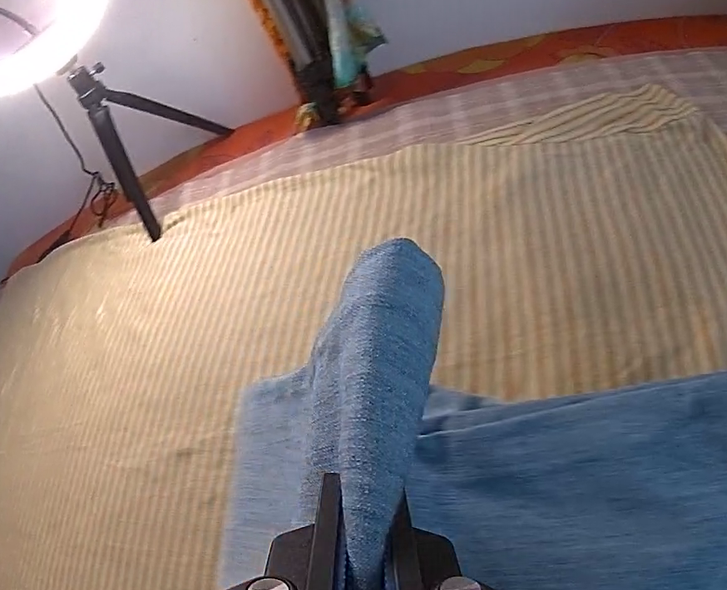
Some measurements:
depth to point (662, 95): 0.339 m
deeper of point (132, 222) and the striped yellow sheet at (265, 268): Point (132, 222)
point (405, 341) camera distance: 0.133 m
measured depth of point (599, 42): 0.428 m
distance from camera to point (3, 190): 0.651 m
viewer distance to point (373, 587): 0.086 m
